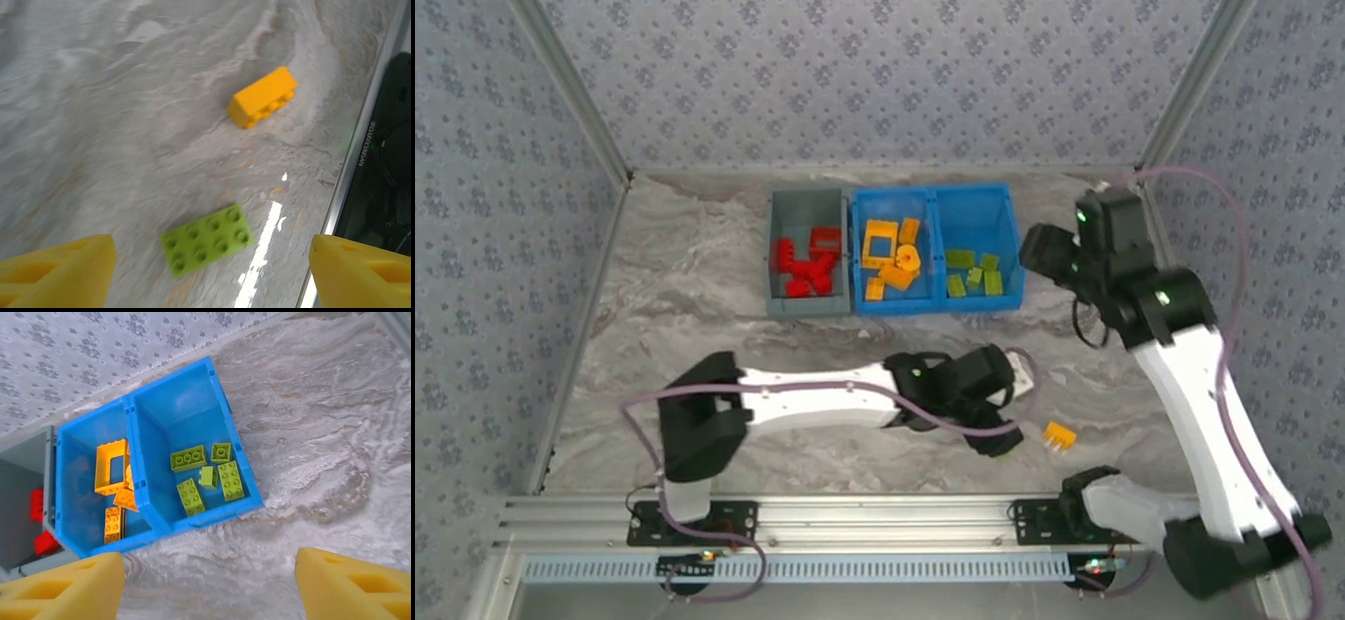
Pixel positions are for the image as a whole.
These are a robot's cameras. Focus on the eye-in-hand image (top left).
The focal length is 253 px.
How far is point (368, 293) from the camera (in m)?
0.06
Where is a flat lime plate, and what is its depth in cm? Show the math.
Location: (207, 239)
Edges: (166, 257), (248, 222)
Span in the image = √((248 - 166)² + (257 - 222)²) = 89 px
Real span ≈ 6.3 cm
Distance = focal length · real span / span in the image = 253 · 6.3 / 89 = 17.9 cm
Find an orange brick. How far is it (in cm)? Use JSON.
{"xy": [263, 96], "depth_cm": 18.2}
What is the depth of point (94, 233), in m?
0.18
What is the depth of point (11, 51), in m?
0.20
